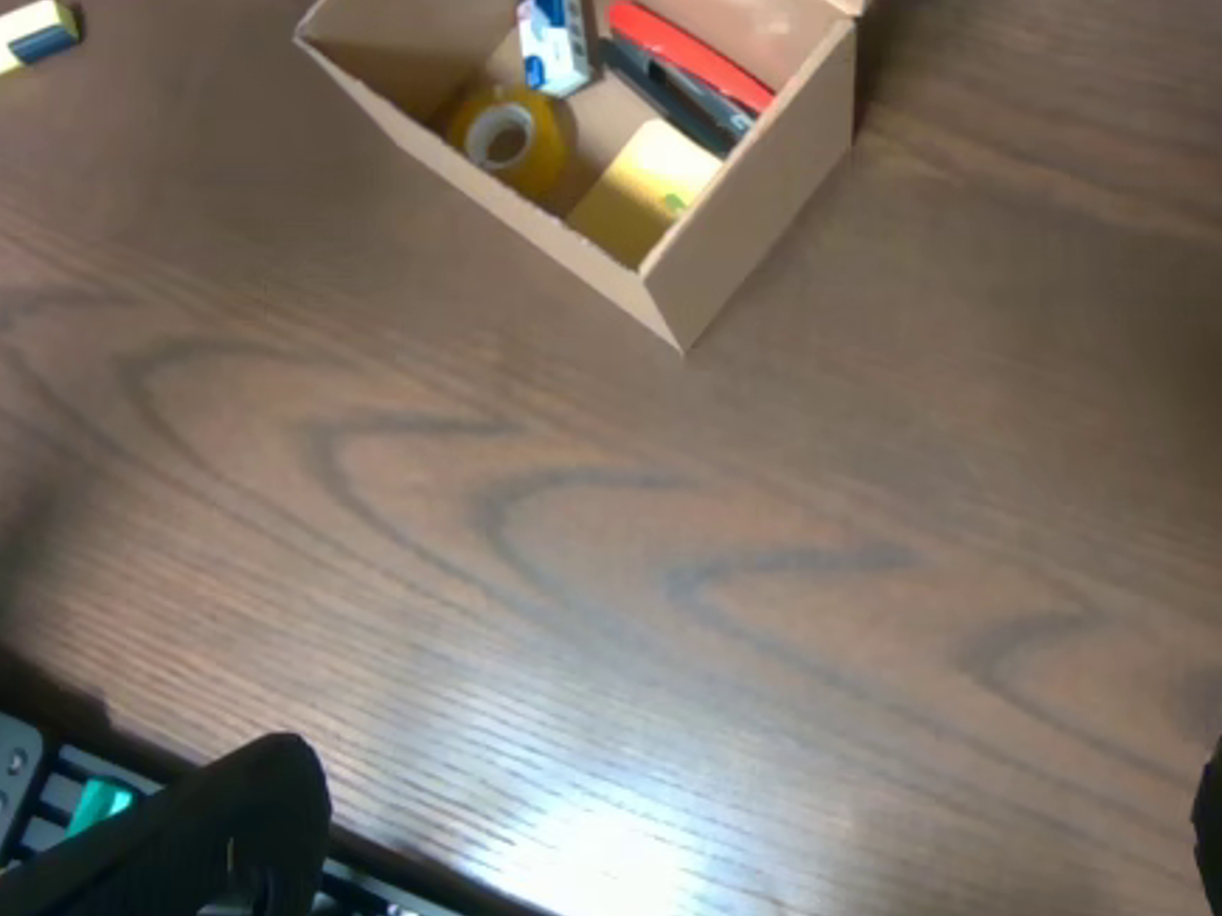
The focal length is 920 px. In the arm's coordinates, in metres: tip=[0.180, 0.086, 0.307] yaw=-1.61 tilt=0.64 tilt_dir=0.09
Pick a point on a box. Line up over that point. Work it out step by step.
Box: pixel (403, 40)
Where the gripper would land: (820, 689)
Gap right in the picture ≈ -0.193 m
Gap up in the picture ≈ 0.298 m
Picture right, in the arm's axes = (cos(yaw), sin(yaw)) = (cos(-1.61), sin(-1.61)) = (-0.039, -0.999)
Picture up, in the arm's axes = (-sin(yaw), cos(yaw)) = (0.999, -0.039)
Move = gap right × picture right + gap up × picture up = -0.193 × (-0.039, -0.999) + 0.298 × (0.999, -0.039) = (0.305, 0.181) m
Target = tip + move = (0.180, 0.086) + (0.305, 0.181) = (0.485, 0.267) m
Length of the move = √(0.305² + 0.181²) = 0.355 m
Already lined up (within 0.02 m)? 0.355 ≥ 0.02, so no
